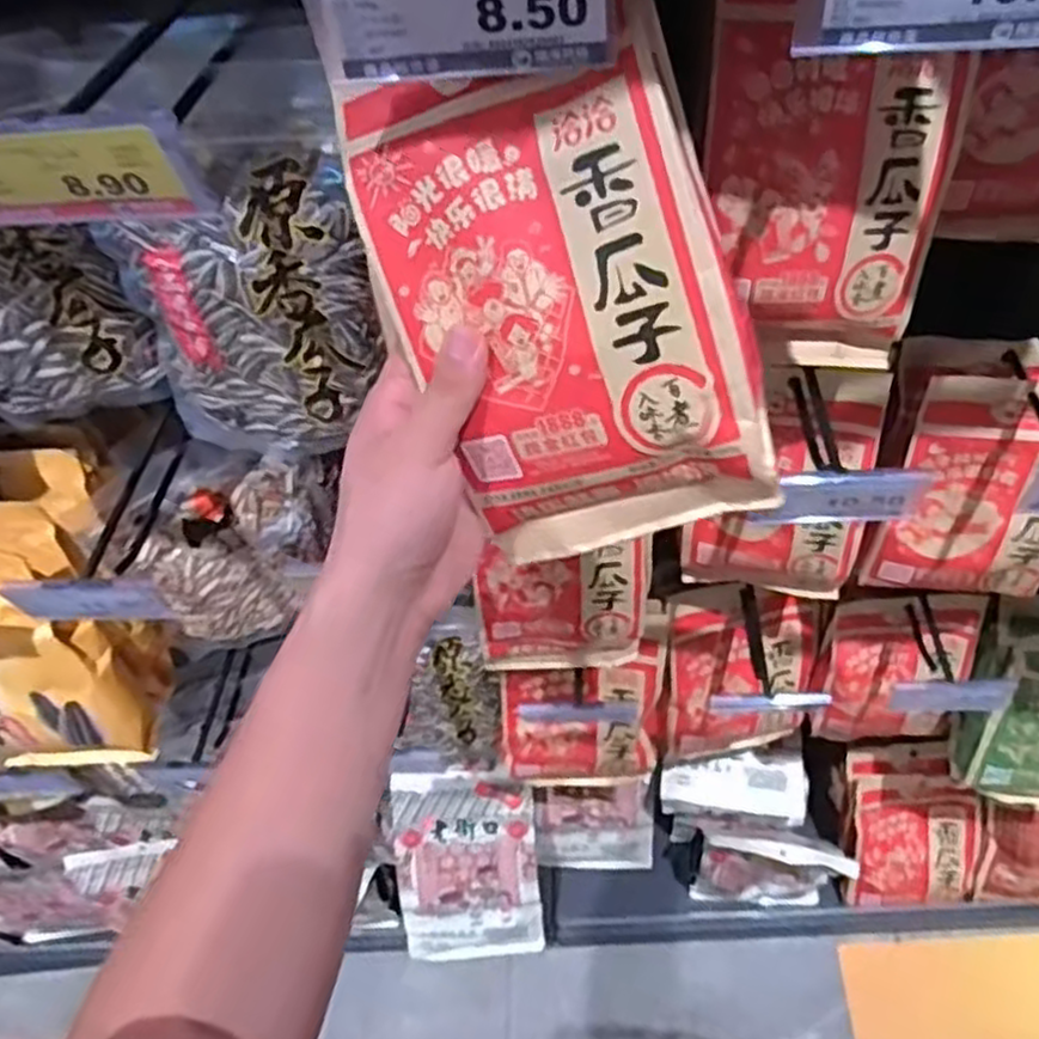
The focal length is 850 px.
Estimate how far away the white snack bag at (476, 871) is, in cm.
110.3
